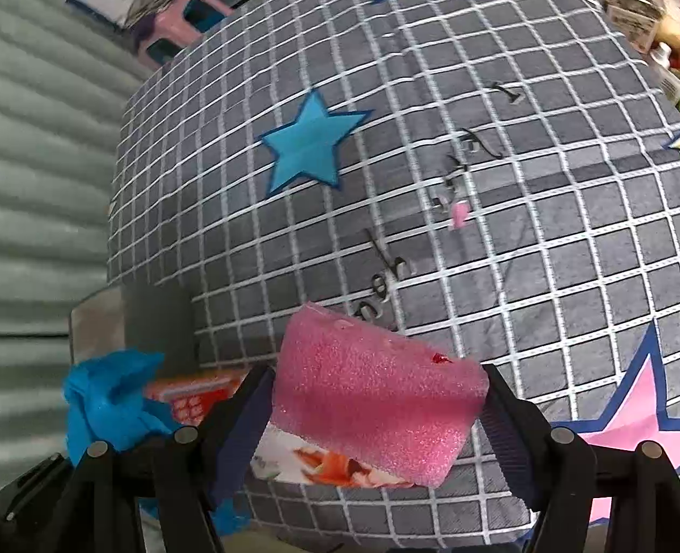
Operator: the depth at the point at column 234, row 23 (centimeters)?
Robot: Roughly 40.2 cm.
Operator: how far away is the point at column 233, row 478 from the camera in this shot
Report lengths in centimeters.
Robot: It's roughly 7.2 cm from the lens.
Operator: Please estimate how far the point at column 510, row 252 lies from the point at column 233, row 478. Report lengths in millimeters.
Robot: It's about 236 mm.
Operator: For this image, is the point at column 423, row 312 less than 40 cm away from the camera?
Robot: yes
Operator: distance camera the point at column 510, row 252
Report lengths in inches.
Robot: Roughly 9.1 in.
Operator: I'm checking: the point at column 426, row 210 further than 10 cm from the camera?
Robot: yes
